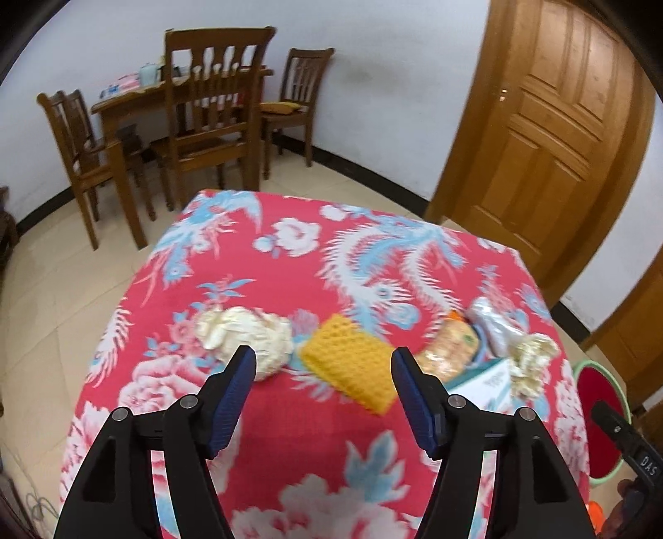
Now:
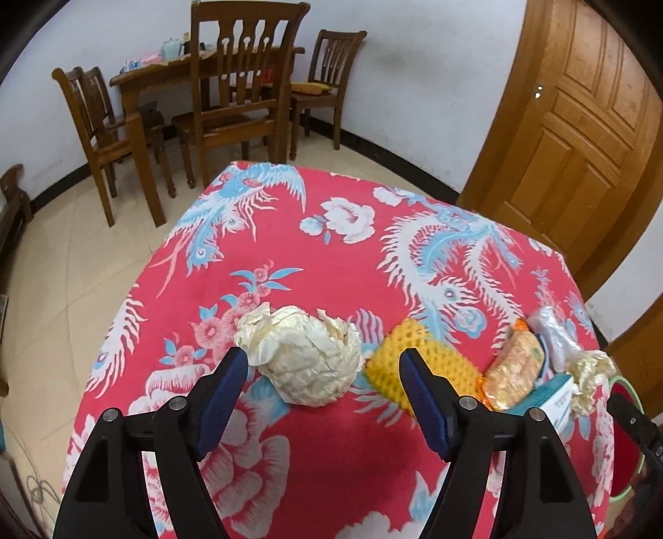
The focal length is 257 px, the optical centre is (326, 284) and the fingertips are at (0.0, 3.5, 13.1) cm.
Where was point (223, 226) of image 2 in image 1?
[192, 248]
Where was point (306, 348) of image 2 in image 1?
[242, 333]
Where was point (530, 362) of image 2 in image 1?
[460, 347]
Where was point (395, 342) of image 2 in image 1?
[322, 333]
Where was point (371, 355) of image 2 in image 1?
[305, 344]
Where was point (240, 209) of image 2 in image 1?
[206, 232]
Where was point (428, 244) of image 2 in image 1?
[367, 251]
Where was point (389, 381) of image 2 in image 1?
[319, 364]
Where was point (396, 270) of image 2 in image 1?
[333, 276]
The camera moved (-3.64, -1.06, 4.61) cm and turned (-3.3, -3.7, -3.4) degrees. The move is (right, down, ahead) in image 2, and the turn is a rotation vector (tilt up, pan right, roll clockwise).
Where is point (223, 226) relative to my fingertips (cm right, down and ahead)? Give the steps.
Same point in image 1: (192, 248)
Lens distortion: too large to triangulate
Depth ≈ 22.9 cm
Right of the camera ≈ -9.9 cm
Down from the camera ≈ -5.6 cm
From the fingertips = (right, down, depth) - fingertips = (-9.9, -5.6, 22.9) - (0.0, 3.5, 13.1) = (-9.9, -9.1, 9.8) cm
Between the fingers? no
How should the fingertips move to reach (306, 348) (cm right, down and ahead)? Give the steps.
Same point in image 1: (242, 333)
Lens distortion: too large to triangulate
Depth ≈ 11.2 cm
Right of the camera = (x - centre x) × depth / focal length = (306 - 326) × 11.2 / 257 = -0.9 cm
Down from the camera = (y - centre y) × depth / focal length = (348 - 284) × 11.2 / 257 = 2.8 cm
From the fingertips = (right, down, depth) - fingertips = (-0.9, 2.8, 11.2) - (0.0, 3.5, 13.1) = (-0.9, -0.7, -1.9) cm
Between the fingers? maybe
